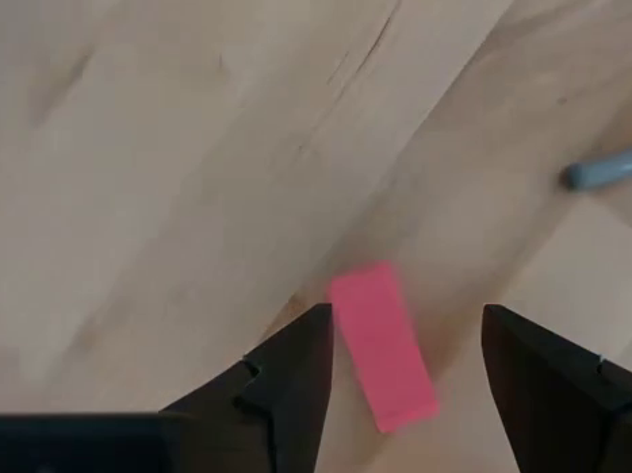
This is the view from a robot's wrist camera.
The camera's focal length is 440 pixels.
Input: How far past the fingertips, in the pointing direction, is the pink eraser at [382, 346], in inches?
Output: 0.6 in from the fingertips.
